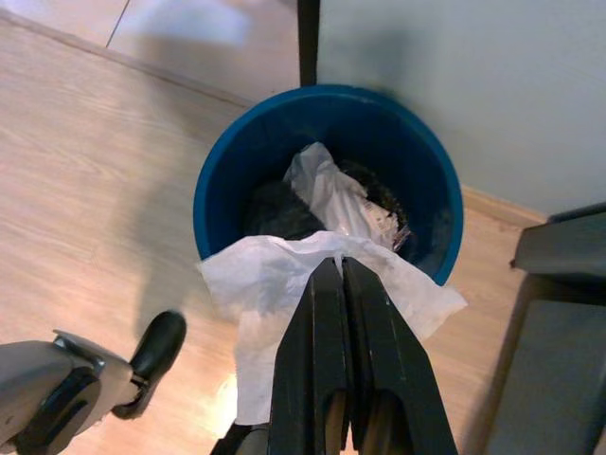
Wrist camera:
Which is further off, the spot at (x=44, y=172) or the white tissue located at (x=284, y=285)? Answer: spot at (x=44, y=172)
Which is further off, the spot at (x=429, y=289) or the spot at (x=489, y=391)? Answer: spot at (x=489, y=391)
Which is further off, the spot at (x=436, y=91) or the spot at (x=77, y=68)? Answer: spot at (x=77, y=68)
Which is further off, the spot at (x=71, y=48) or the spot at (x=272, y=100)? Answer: spot at (x=71, y=48)
